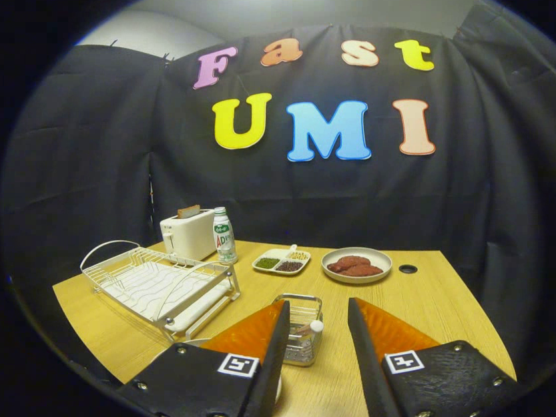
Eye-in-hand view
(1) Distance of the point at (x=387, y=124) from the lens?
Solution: 74.7 centimeters
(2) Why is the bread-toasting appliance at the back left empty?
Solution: It isn't empty; a slice of bread is sticking out of the top of the toaster.
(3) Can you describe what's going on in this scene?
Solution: A two-fingered gripper reaches over a wooden table holding kitchen-style items, including a wire rack, a bottle, a small wire basket and some dishes of food. Behind the table hangs a dark cloth decorated with large colourful letters.
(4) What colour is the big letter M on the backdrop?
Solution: The letter M is blue.
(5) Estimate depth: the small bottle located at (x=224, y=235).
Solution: 64.5 centimeters
